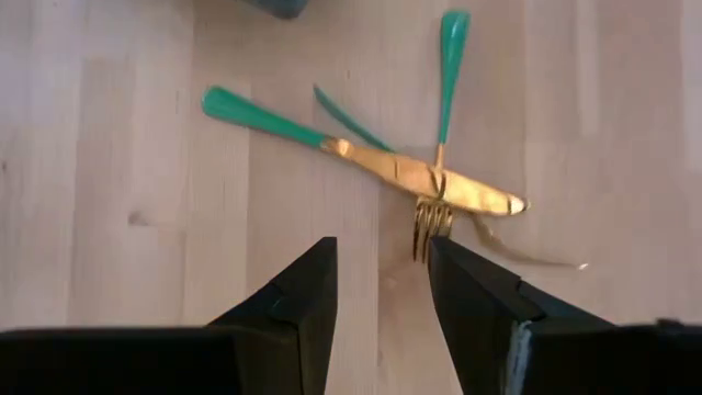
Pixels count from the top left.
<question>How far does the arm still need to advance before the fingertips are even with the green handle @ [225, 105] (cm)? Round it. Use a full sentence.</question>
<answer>For the fingertips to be even with the green handle @ [225, 105], the arm must advance 17 cm.</answer>
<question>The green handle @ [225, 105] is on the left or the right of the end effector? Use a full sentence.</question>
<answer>From the hand's current position, the green handle @ [225, 105] is to the left.</answer>
